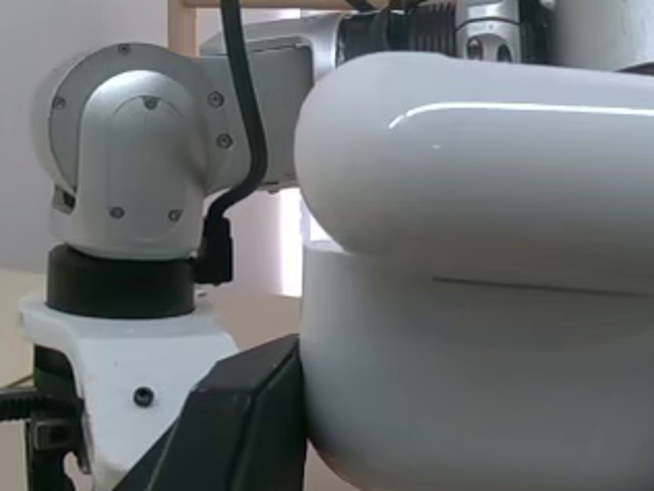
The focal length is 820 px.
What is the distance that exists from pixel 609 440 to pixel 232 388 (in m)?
0.041

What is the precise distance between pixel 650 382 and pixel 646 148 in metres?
0.027

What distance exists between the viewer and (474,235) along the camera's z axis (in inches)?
2.97

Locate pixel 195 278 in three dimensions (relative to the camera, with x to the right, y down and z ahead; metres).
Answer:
(-0.046, 0.012, 0.298)

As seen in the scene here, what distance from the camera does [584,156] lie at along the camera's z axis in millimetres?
72

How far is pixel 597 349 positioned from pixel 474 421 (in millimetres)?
16

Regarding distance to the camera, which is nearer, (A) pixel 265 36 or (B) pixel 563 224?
(B) pixel 563 224

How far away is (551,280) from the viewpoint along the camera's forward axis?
7.9cm

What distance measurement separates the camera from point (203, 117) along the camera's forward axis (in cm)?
28.3

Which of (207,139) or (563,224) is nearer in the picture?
(563,224)

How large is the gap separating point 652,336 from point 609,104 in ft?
0.085

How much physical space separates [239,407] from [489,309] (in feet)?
0.090

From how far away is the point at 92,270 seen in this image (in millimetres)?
272

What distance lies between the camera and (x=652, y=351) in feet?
0.270

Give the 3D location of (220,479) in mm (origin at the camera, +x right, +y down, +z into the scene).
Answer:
(-9, 19, 67)

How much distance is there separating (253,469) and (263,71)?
23.8 centimetres

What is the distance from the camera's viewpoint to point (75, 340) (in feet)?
0.805

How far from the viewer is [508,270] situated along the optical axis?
7.9cm

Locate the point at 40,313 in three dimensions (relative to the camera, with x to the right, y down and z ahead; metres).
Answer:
(-0.090, 0.022, 0.270)

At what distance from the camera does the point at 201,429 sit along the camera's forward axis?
75mm
